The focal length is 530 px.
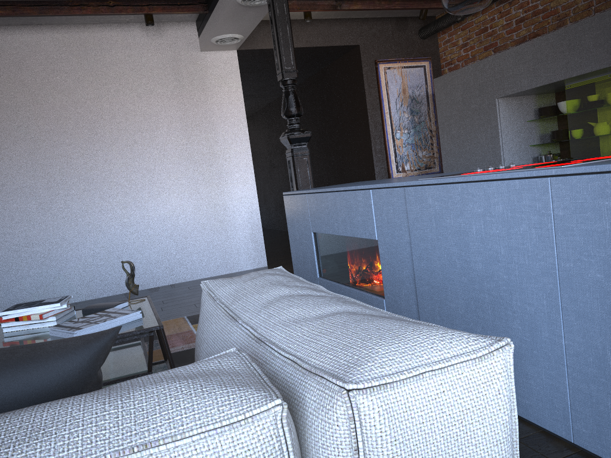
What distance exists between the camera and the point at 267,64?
21.8ft

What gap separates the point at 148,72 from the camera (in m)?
5.48

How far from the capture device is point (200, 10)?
16.4ft

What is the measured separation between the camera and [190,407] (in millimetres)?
635

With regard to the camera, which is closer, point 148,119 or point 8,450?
point 8,450

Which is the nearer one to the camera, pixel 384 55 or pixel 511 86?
pixel 511 86

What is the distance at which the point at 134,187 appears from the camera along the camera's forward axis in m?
5.49

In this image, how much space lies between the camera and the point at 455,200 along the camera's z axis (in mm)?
1940

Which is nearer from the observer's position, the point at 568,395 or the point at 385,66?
the point at 568,395

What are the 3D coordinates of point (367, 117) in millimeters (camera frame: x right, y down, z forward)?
(749, -1390, 6413)

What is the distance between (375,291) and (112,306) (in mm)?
1293

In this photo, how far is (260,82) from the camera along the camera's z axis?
306 inches

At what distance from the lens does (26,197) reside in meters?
5.14

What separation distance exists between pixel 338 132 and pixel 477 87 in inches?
97.1

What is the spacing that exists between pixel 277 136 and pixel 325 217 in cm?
679

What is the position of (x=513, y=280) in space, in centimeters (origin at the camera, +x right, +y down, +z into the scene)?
(68, 16, 172)

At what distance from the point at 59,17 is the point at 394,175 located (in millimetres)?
3956

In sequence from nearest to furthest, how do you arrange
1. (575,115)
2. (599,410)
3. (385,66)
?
1. (599,410)
2. (575,115)
3. (385,66)

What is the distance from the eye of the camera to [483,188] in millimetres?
1787

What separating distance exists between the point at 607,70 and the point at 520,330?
10.4 ft

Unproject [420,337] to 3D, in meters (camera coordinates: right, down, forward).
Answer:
(0.16, 0.15, 0.74)

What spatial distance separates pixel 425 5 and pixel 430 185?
448cm

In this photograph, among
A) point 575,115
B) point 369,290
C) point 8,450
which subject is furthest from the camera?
point 575,115
